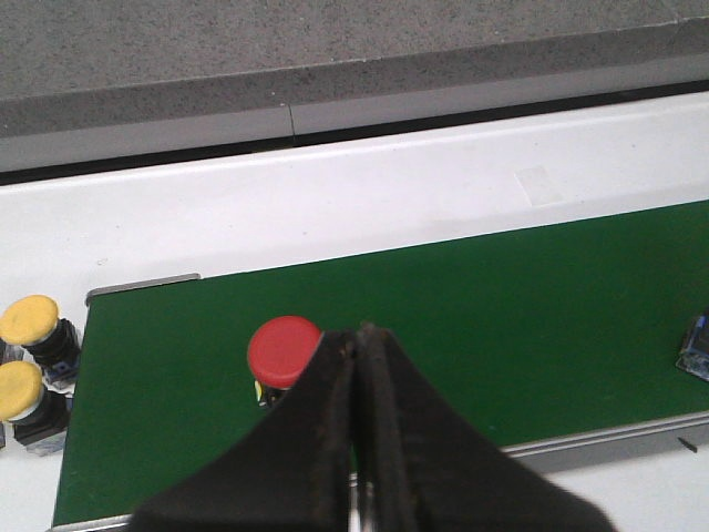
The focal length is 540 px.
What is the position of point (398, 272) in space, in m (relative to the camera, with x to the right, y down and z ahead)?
(0.030, 0.022, 0.381)

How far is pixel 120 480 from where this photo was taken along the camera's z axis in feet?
0.991

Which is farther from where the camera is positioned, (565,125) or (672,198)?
(565,125)

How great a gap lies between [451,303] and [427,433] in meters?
0.294

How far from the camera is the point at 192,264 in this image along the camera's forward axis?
0.477 m

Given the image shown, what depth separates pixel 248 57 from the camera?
502 mm

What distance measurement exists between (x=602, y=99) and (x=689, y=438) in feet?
1.190

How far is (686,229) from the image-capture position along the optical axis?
393 mm

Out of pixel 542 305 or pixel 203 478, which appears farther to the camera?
pixel 542 305

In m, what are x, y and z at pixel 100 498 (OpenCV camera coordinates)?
(-0.138, 0.139, 0.296)

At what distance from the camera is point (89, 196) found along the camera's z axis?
0.535m

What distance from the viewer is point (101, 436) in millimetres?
318

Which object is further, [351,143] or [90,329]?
[351,143]

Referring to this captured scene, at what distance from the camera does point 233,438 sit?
12.39 inches

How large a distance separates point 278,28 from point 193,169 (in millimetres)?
163

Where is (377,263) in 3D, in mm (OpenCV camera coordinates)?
(15, 16, 387)

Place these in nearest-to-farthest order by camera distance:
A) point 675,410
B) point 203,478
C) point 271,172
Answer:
point 203,478 → point 675,410 → point 271,172

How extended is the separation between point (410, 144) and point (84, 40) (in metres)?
0.334

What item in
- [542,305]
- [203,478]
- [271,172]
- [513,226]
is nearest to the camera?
[203,478]

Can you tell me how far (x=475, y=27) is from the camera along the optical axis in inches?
20.37

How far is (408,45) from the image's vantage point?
19.82 inches

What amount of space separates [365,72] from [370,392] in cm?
45.1

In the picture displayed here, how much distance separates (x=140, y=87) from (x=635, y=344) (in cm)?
44.1
